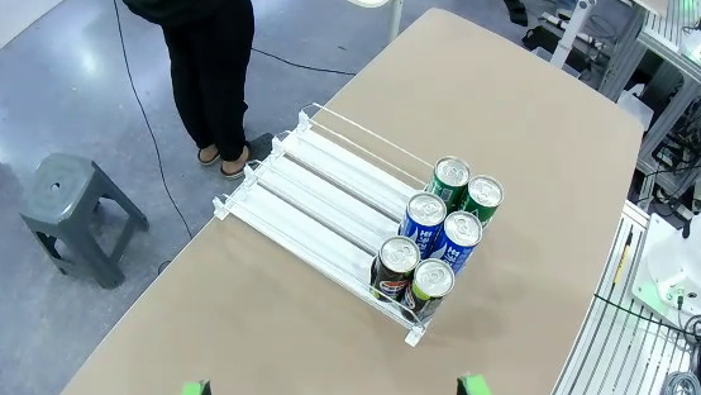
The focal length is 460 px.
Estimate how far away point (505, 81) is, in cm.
89.7
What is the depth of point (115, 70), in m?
2.132
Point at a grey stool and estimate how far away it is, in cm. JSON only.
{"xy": [65, 191], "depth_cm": 128.0}
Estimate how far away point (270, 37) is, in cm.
224.9
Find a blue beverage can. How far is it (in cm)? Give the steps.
Location: (462, 232)
Endpoints: (441, 230), (473, 249)
Size in pixels = √((473 − 441)² + (249 − 230)²) = 37 px
True size ≈ 4.7 cm
Distance = focal length × true size / size in pixels = 460 × 4.7 / 37 = 58.4 cm
